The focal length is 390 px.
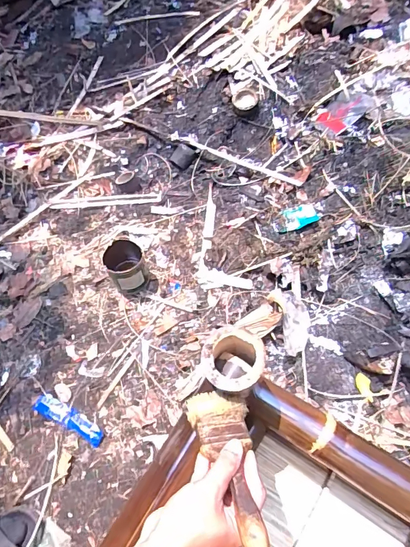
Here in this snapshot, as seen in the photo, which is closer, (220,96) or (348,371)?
(348,371)

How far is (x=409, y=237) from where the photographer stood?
0.941 metres

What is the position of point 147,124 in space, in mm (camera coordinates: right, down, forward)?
(-201, -521, 1350)

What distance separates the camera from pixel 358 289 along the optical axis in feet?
3.167

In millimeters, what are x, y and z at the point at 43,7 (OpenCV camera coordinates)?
(-755, -1238, 1798)

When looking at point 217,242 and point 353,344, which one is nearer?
point 353,344

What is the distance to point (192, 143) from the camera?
50.26 inches

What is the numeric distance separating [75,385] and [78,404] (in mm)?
49

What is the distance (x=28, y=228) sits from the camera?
3.924 feet

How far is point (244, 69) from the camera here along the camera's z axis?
1386mm

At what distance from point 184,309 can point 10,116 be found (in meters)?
1.064

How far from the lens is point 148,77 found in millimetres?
1434

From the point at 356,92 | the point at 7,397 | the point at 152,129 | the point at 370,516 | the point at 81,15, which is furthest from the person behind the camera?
the point at 81,15

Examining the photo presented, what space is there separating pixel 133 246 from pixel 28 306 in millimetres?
359

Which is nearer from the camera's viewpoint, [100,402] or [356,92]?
[100,402]

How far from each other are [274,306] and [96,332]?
0.468m

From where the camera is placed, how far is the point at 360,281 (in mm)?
969

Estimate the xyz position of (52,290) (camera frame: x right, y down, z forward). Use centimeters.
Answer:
(-43.0, 4.8, 109.0)

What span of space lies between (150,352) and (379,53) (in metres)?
1.191

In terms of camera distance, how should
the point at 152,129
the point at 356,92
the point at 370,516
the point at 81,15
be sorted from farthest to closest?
the point at 81,15, the point at 152,129, the point at 356,92, the point at 370,516

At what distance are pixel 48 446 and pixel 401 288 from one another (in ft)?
2.966

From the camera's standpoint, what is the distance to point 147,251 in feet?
3.644

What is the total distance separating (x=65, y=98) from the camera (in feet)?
4.892
